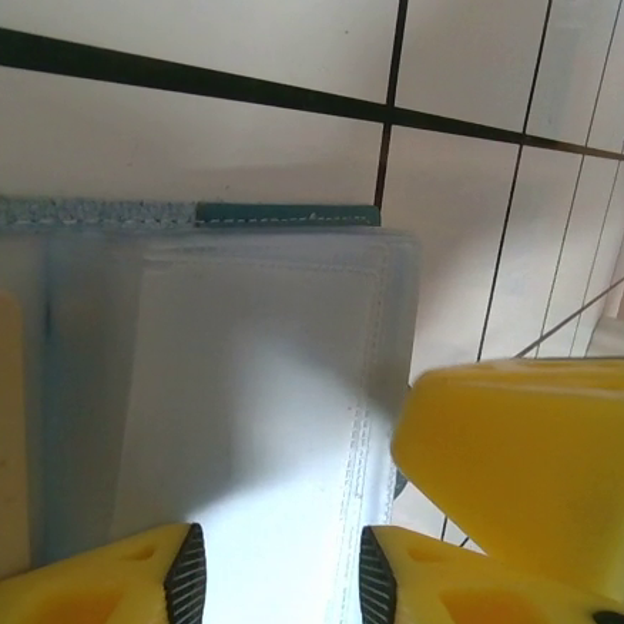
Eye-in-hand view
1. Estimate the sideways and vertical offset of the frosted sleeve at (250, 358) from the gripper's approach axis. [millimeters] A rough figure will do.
5 mm to the left, then 28 mm up
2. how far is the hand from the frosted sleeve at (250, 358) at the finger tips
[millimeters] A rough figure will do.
about 32 mm
